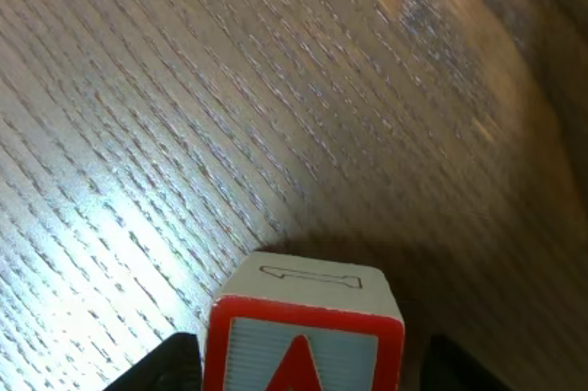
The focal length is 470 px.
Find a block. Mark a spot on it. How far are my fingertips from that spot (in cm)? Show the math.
Where the fingertips would meet: at (302, 359), depth ≈ 9.5 cm
Block: at (304, 343), depth ≈ 7.2 cm
Forward = object depth - fingertip depth = 7.2 - 9.5 = -2.3 cm
Right of the fingertips ≈ 0.1 cm
Down from the fingertips ≈ -1.1 cm
Distance = √(forward² + right² + down²) = √((-2.3)² + 0.1² + (-1.1)²) = 2.6 cm
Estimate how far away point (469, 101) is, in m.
0.095
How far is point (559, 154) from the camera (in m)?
0.095
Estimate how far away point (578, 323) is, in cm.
9.8
